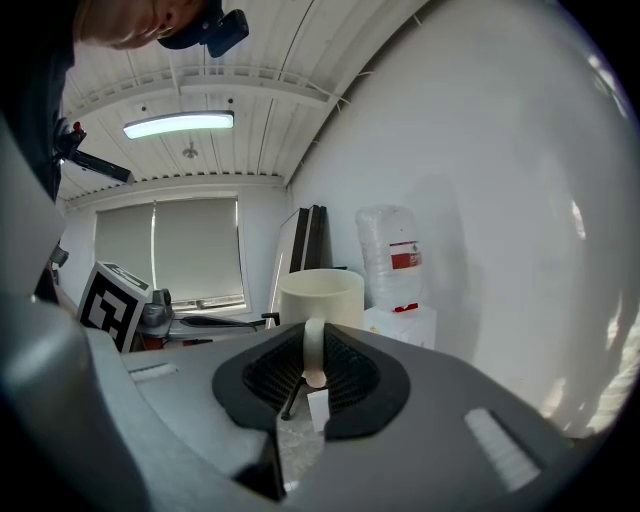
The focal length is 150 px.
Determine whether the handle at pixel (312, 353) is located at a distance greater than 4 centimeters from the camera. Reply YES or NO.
YES
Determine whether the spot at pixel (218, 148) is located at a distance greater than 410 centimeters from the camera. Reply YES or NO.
NO
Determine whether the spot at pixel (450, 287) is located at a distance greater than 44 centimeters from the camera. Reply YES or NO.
YES
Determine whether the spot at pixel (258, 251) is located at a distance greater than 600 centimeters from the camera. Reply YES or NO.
NO
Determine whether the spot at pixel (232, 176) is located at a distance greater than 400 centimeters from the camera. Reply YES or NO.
NO
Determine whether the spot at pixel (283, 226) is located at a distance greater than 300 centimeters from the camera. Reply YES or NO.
NO
